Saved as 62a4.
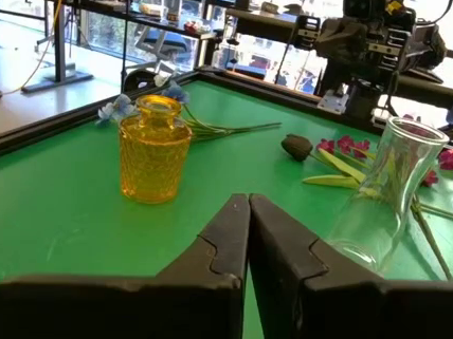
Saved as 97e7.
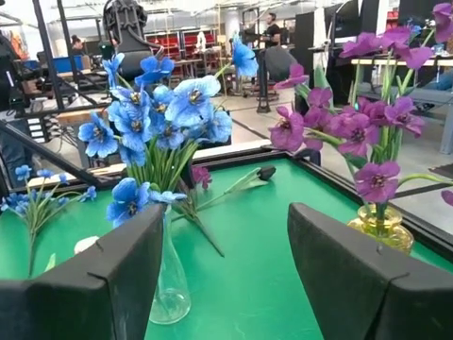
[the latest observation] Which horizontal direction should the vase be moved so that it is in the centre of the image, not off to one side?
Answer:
Left.
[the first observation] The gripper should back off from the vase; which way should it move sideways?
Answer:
Right.
